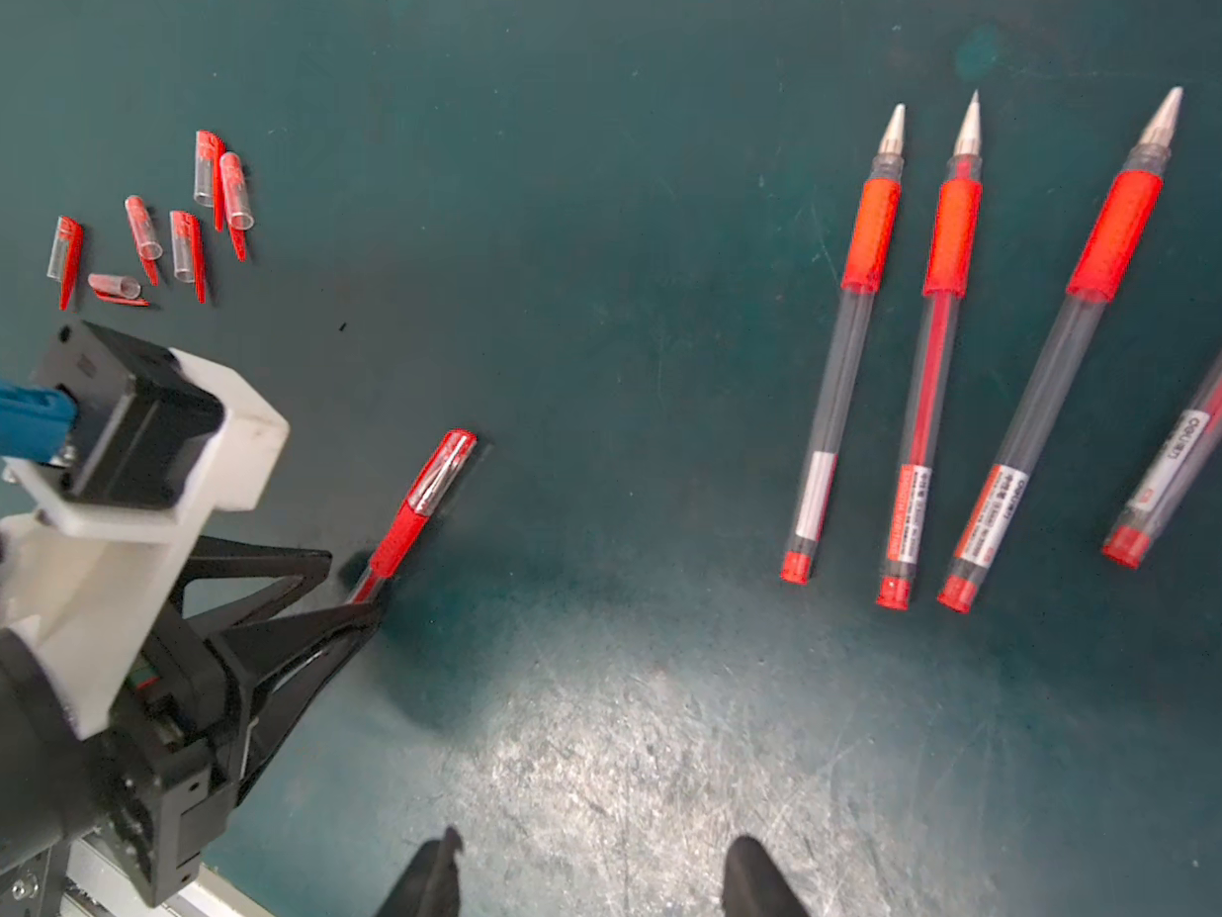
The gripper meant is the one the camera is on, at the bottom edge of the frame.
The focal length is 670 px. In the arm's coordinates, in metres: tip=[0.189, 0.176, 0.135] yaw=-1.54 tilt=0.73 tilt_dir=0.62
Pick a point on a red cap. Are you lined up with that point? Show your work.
Red cap: at (1125, 548)
Where the gripper would land if it went straight down: (763, 728)
Error right in the picture ≈ 0.093 m
Error up in the picture ≈ 0.050 m
Picture right, in the arm's axes = (cos(yaw), sin(yaw)) = (cos(-1.54), sin(-1.54)) = (0.031, -1.000)
Picture up, in the arm's axes = (-sin(yaw), cos(yaw)) = (1.000, 0.031)
Move = error right × picture right + error up × picture up = 0.093 × (0.031, -1.000) + 0.050 × (1.000, 0.031) = (0.053, -0.091) m
Goal = tip + move = (0.189, 0.176) + (0.053, -0.091) = (0.242, 0.085) m
Length of the move = √(0.053² + (-0.091)²) = 0.105 m
Lined up (within 0.02 m)? 0.105 ≥ 0.02, so no
